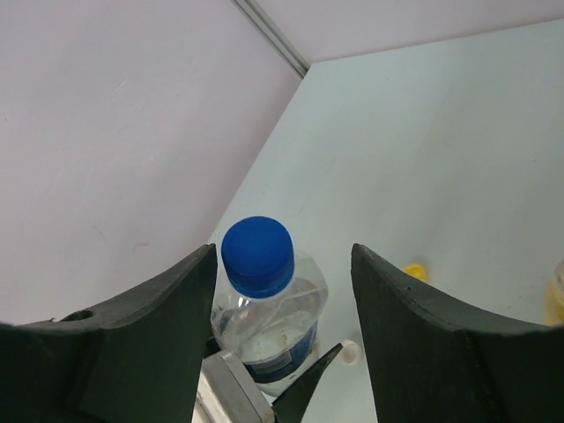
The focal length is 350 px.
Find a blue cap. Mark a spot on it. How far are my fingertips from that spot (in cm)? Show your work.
Where the fingertips would meet: at (283, 252), depth ≈ 14.9 cm
Blue cap: at (257, 248), depth ≈ 14.4 cm
Forward = object depth - fingertip depth = 14.4 - 14.9 = -0.5 cm
Right of the fingertips ≈ -1.0 cm
Down from the fingertips ≈ -0.2 cm
Straight-line distance = √(forward² + right² + down²) = √((-0.5)² + (-1.0)² + (-0.2)²) = 1.1 cm
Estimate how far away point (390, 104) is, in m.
0.629
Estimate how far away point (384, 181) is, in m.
0.556
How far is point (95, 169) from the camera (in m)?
0.708
